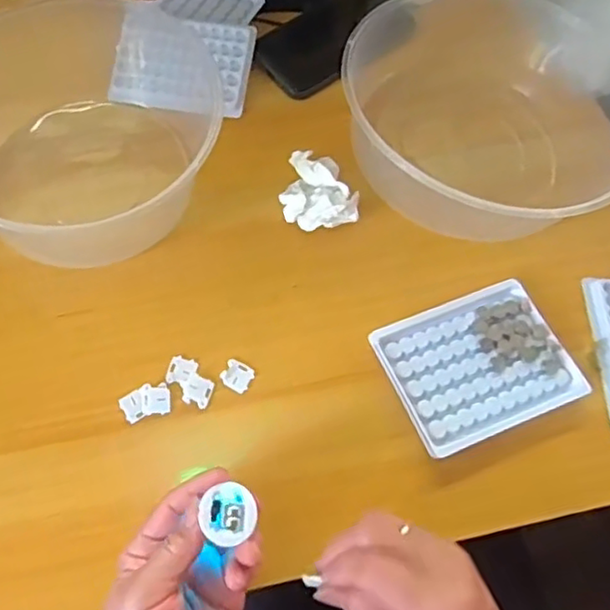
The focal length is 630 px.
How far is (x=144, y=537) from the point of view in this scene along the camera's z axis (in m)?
0.376

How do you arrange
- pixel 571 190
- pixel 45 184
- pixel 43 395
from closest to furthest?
1. pixel 43 395
2. pixel 45 184
3. pixel 571 190

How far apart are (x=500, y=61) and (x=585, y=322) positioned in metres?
0.251

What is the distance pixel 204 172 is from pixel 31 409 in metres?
0.245

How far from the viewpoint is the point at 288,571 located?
41.3 centimetres

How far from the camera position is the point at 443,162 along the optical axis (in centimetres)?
63.4

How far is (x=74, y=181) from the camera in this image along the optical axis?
52.3cm

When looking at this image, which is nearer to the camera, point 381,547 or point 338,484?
point 381,547

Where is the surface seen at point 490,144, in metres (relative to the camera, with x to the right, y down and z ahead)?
(0.171, -0.155, 0.610)

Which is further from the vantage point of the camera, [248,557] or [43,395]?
[43,395]

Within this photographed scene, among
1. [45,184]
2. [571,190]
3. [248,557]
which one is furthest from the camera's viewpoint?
[571,190]

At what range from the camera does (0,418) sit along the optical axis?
0.424m

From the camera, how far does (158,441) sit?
1.448 feet

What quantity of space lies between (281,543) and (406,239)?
26.2cm

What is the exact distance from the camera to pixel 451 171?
24.79 inches

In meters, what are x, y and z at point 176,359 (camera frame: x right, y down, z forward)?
(-0.098, 0.040, 0.464)

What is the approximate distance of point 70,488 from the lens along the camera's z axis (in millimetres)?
420

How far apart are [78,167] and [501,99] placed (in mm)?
397

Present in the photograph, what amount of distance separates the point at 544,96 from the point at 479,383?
0.290m

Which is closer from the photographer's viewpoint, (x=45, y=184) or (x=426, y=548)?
(x=426, y=548)

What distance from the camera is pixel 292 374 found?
1.554 ft

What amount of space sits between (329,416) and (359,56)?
0.295 metres

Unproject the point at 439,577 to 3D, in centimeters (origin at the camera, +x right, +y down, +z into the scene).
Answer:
(6.6, 13.9, 35.1)
